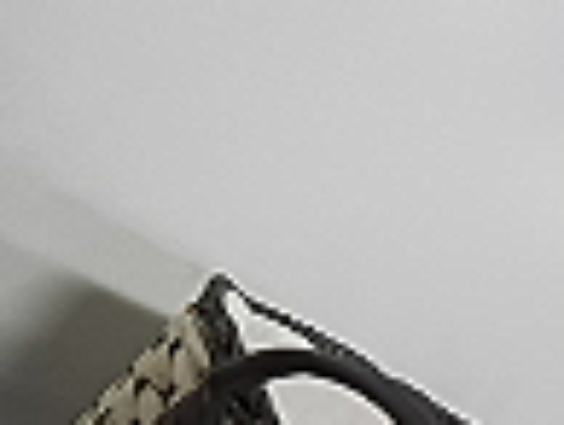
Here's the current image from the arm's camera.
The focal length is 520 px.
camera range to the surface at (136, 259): 35 cm
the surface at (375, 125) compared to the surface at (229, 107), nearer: The surface at (229, 107)
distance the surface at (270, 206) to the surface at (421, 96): 14 cm
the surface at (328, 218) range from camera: 41 cm
